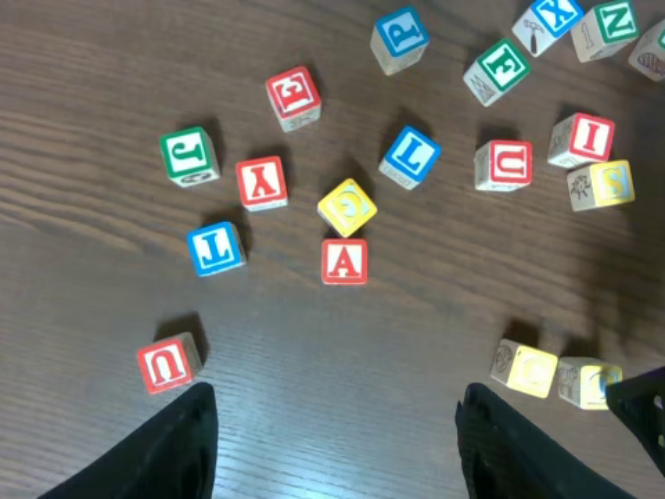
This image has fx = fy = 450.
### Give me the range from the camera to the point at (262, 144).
around 33.4 centimeters

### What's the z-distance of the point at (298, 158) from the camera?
around 33.5 centimeters

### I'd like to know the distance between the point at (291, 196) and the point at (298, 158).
around 2.8 centimeters

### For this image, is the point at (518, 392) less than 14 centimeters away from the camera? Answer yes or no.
no

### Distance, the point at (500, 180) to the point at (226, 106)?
around 20.5 centimeters

